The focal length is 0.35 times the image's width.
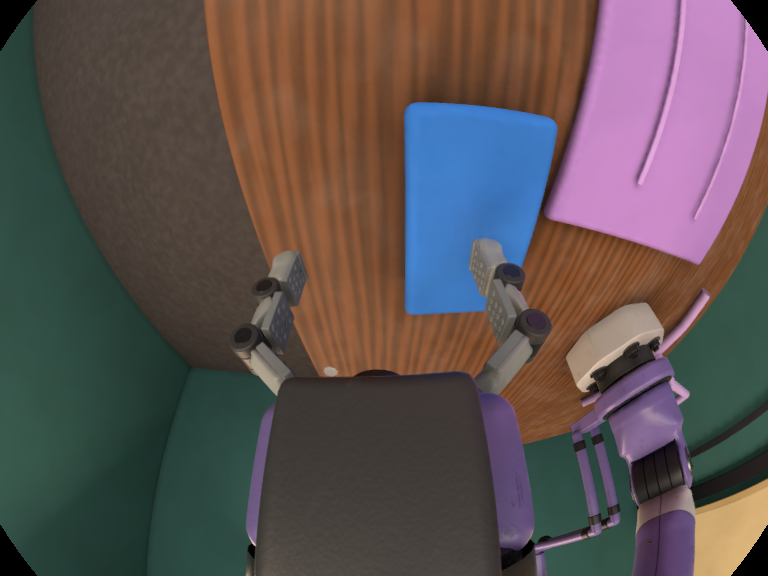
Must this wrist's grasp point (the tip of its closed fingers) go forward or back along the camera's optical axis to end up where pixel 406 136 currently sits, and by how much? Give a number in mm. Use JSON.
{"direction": "back", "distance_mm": 24}

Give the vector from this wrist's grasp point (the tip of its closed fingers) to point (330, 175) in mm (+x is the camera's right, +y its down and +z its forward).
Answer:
(-33, -51, 19)

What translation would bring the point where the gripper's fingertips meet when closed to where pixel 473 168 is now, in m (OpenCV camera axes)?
(0.040, -0.040, -0.017)

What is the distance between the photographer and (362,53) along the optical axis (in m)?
0.099

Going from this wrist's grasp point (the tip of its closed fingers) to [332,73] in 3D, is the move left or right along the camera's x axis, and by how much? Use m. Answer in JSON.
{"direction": "left", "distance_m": 0.027}

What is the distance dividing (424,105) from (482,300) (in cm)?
12.6

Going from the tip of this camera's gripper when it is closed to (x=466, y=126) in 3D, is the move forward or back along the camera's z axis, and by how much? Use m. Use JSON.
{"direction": "back", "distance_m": 0.031}

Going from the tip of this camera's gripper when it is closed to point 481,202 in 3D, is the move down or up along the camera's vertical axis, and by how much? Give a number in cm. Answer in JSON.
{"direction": "up", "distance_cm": 2.8}

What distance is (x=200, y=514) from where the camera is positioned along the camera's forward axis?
3.382ft

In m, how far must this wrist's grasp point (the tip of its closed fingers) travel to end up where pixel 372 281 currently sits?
0.079

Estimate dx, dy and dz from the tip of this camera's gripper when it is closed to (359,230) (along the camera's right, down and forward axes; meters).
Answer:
(-0.017, -0.023, 0.046)

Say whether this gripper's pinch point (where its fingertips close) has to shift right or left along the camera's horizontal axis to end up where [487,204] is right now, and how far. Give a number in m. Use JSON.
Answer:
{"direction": "right", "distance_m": 0.051}

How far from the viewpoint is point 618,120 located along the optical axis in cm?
9.9

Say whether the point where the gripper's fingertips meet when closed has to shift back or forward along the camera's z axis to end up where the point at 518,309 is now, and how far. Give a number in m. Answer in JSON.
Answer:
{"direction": "back", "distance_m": 0.038}

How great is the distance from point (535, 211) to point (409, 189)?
2.75 inches

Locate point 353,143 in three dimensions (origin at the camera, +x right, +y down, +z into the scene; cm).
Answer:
(-1.7, -8.0, 13.5)

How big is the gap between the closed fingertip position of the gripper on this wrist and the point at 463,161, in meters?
0.058

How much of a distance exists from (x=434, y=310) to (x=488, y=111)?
126 mm

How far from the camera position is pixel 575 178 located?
0.131 metres

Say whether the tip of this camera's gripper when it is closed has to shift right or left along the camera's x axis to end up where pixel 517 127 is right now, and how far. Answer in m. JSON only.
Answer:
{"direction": "right", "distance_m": 0.059}
